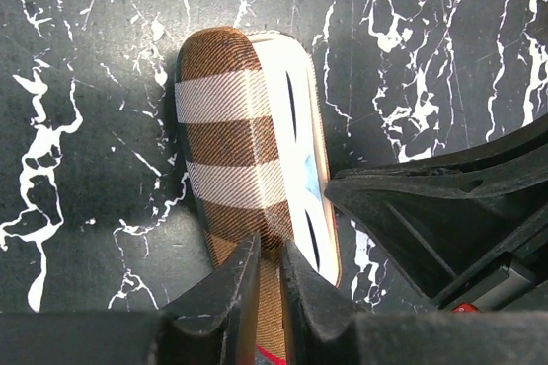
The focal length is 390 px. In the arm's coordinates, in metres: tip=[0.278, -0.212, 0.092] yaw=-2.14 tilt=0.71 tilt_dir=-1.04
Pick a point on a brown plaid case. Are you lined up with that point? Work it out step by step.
Brown plaid case: at (224, 113)
Going straight down, the gripper lands at: (263, 240)
Gap right in the image: about -0.011 m
Gap up in the image: about 0.049 m
Image right, in the arm's axes = (cos(yaw), sin(yaw)) = (cos(-2.14), sin(-2.14)) = (-0.539, -0.842)
Image up, in the arm's axes = (-sin(yaw), cos(yaw)) = (0.842, -0.539)
Move = gap right * image right + gap up * image up = -0.011 * (-0.539, -0.842) + 0.049 * (0.842, -0.539) = (0.047, -0.017) m
Goal = tip + move = (0.278, -0.212) + (0.047, -0.017) = (0.325, -0.229) m
Length of the move = sqrt(0.047^2 + (-0.017)^2) = 0.050 m
Lined up (within 0.02 m)? 0.050 >= 0.02, so no
